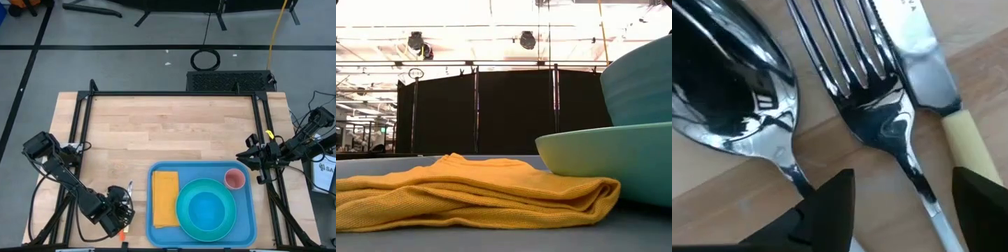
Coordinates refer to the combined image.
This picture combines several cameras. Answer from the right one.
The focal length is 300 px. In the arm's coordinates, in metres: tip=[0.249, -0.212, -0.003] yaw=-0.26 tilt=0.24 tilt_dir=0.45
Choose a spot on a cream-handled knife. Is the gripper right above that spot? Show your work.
Cream-handled knife: at (931, 76)
Where the gripper would land: (896, 172)
Gap right in the picture ≈ 0.011 m
Gap up in the picture ≈ 0.036 m
Picture right, in the arm's axes = (cos(yaw), sin(yaw)) = (cos(-0.26), sin(-0.26)) = (0.966, -0.257)
Picture up, in the arm's axes = (-sin(yaw), cos(yaw)) = (0.257, 0.966)
Move = gap right × picture right + gap up × picture up = 0.011 × (0.966, -0.257) + 0.036 × (0.257, 0.966) = (0.020, 0.032) m
Target = tip + move = (0.249, -0.212) + (0.020, 0.032) = (0.269, -0.180) m
Distance to move = √(0.020² + 0.032²) = 0.038 m
Lined up (within 0.02 m)? 0.038 ≥ 0.02, so no
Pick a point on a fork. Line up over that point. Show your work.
Fork: at (851, 76)
Where the gripper would land: (896, 172)
Gap right in the picture ≈ -0.017 m
Gap up in the picture ≈ 0.036 m
Picture right, in the arm's axes = (cos(yaw), sin(yaw)) = (cos(-0.26), sin(-0.26)) = (0.966, -0.257)
Picture up, in the arm's axes = (-sin(yaw), cos(yaw)) = (0.257, 0.966)
Move = gap right × picture right + gap up × picture up = -0.017 × (0.966, -0.257) + 0.036 × (0.257, 0.966) = (-0.007, 0.039) m
Target = tip + move = (0.249, -0.212) + (-0.007, 0.039) = (0.242, -0.173) m
Distance to move = √((-0.007)² + 0.039²) = 0.040 m
Lined up to begin with (within 0.02 m)? 0.040 ≥ 0.02, so no
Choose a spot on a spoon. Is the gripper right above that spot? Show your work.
Spoon: at (696, 58)
Where the gripper would land: (896, 172)
Gap right in the picture ≈ -0.062 m
Gap up in the picture ≈ 0.042 m
Picture right, in the arm's axes = (cos(yaw), sin(yaw)) = (cos(-0.26), sin(-0.26)) = (0.966, -0.257)
Picture up, in the arm's axes = (-sin(yaw), cos(yaw)) = (0.257, 0.966)
Move = gap right × picture right + gap up × picture up = -0.062 × (0.966, -0.257) + 0.042 × (0.257, 0.966) = (-0.049, 0.057) m
Target = tip + move = (0.249, -0.212) + (-0.049, 0.057) = (0.200, -0.155) m
Distance to move = √((-0.049)² + 0.057²) = 0.075 m
Lined up (within 0.02 m)? 0.075 ≥ 0.02, so no
